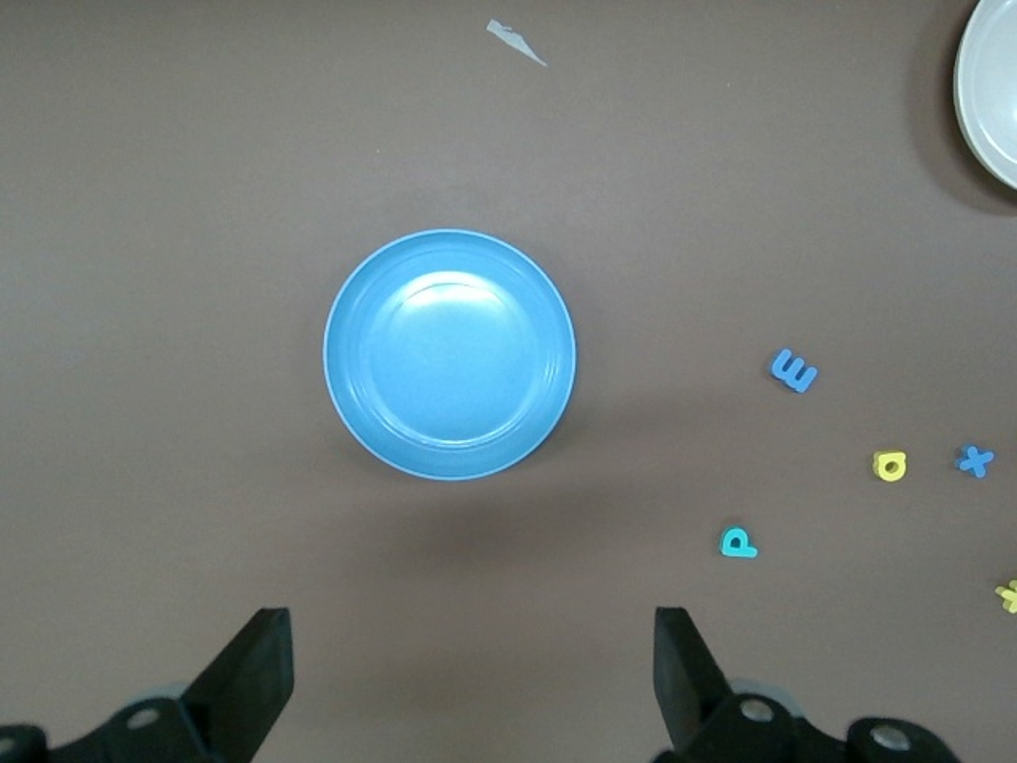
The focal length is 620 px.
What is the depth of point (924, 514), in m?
0.536
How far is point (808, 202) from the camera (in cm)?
49.6
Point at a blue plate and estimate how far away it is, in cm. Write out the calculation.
Position in the image: (450, 340)
Endpoints: (324, 355), (574, 355)
Span in pixels = 574 − 324 = 250 px
True span ≈ 19.5 cm
Depth = focal length × true span / span in pixels = 620 × 19.5 / 250 = 48.4 cm
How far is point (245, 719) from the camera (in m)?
0.125
